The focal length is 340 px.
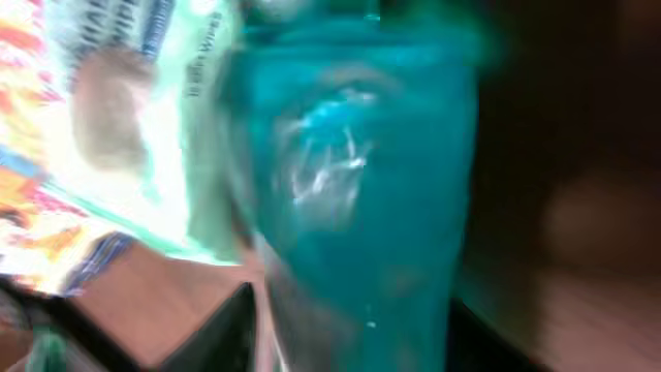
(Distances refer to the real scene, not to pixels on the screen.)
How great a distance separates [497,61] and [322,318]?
67 mm

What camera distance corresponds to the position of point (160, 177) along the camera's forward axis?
9.2 centimetres

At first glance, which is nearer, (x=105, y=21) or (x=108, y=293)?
(x=105, y=21)

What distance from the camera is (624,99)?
0.067 metres

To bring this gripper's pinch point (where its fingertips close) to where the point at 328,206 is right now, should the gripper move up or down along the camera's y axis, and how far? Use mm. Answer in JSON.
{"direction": "up", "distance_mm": 31}

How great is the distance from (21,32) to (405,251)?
13.6cm

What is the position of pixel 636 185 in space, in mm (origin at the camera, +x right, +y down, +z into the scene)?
(67, 0, 72)

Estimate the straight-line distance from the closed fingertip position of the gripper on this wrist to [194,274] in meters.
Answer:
0.106

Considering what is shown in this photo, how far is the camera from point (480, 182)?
3.43 inches

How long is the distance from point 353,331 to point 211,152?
0.057 meters

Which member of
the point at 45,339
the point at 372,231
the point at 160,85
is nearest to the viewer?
the point at 372,231

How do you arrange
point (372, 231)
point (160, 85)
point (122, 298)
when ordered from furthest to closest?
point (122, 298) > point (160, 85) > point (372, 231)

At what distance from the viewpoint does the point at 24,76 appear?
12.1 centimetres

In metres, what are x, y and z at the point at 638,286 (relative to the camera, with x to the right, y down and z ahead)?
(0.075, 0.024, 0.079)

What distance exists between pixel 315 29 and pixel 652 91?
0.219 feet

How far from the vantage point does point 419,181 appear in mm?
64

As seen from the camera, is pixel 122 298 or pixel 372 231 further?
pixel 122 298

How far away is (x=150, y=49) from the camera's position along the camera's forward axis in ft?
0.263

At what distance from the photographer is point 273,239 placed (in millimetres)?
65

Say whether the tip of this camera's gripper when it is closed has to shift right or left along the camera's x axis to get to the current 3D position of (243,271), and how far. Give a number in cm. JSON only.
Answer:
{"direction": "left", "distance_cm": 3.8}

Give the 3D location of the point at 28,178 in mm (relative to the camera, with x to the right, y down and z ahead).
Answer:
(-135, -3, 150)

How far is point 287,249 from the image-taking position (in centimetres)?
6.4

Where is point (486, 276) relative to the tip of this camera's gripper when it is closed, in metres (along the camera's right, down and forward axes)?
(0.047, -0.008, 0.003)

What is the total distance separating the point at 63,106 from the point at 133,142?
0.019 metres

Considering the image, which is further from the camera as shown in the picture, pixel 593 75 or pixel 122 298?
pixel 122 298

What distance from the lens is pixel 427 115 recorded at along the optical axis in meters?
0.063

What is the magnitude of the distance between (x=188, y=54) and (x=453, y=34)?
0.203ft
